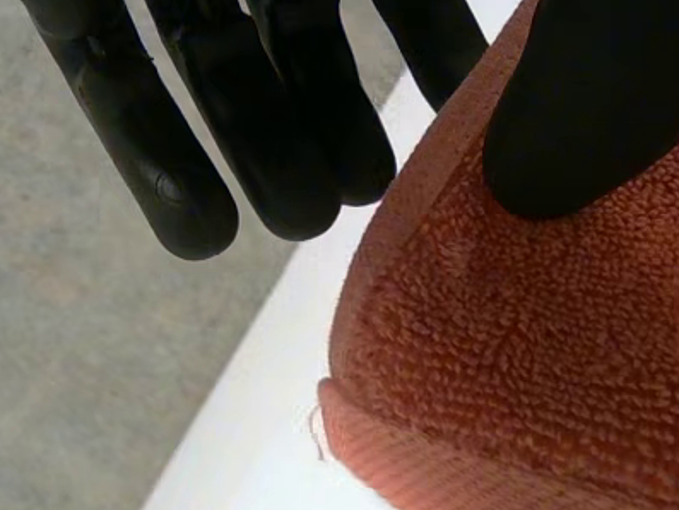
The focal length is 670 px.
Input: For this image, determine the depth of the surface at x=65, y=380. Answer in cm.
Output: 53.0 cm
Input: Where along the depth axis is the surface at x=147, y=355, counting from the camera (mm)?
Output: 554 mm
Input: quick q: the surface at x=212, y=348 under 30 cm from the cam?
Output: No
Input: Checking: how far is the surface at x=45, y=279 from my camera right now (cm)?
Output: 52.2 cm
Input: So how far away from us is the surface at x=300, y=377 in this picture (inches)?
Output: 17.2 in
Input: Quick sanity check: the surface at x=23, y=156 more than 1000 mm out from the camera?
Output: No
